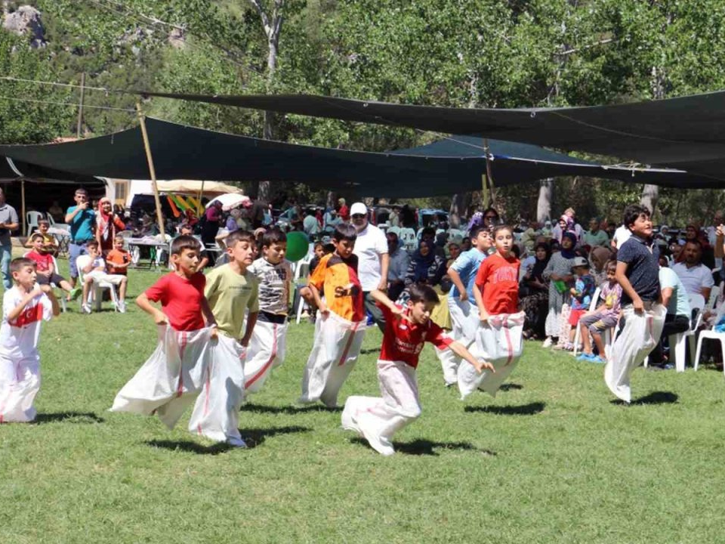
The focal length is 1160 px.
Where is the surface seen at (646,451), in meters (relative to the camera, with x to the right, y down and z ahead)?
(2.03, 1.29, 8.31)

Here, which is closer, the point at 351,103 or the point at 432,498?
the point at 432,498

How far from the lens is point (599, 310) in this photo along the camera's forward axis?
13.5 metres

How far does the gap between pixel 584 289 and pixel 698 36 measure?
1973 cm

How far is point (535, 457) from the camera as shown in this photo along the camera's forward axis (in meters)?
8.02

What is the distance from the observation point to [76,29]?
44812 millimetres

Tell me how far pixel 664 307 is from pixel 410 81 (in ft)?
94.2

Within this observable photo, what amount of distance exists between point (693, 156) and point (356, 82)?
1053 inches

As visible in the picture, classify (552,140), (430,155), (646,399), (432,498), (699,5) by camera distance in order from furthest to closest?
1. (699,5)
2. (430,155)
3. (552,140)
4. (646,399)
5. (432,498)

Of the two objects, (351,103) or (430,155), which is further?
(430,155)

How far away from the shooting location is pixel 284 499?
22.1 feet

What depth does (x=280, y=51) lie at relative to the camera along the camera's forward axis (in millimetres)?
47415

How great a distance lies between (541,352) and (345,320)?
5069 mm

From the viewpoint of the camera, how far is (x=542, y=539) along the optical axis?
6033 millimetres

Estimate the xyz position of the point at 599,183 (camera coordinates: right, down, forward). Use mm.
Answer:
(10465, -3922, 51200)

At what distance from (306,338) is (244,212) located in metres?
4.91

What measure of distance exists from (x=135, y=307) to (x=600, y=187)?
35.8 meters

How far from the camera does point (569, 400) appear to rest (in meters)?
10.6

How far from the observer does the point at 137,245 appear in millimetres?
25681

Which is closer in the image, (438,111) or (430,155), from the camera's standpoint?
(438,111)

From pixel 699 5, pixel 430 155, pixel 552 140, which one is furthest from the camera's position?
pixel 699 5

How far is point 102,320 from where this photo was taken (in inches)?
634

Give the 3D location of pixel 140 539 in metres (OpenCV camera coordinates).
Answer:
(-1.13, 1.35, 5.90)
